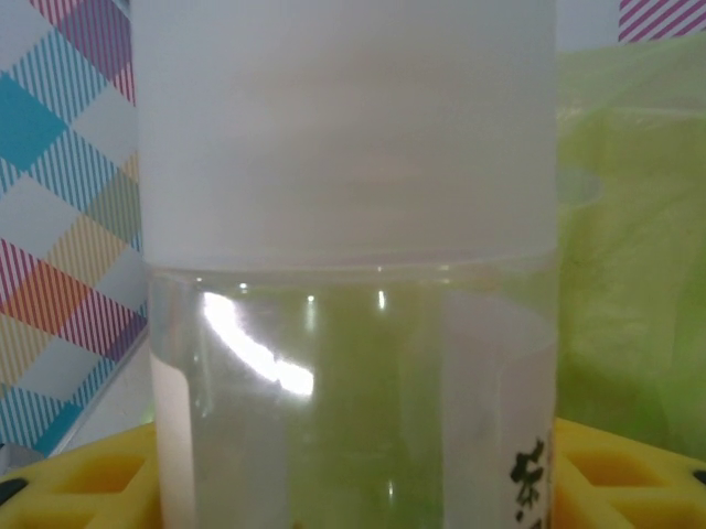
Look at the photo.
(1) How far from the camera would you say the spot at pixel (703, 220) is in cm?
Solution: 15.9 cm
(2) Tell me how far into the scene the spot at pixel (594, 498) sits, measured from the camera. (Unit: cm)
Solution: 5.6 cm
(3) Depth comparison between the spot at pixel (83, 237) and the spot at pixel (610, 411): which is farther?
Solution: the spot at pixel (83, 237)
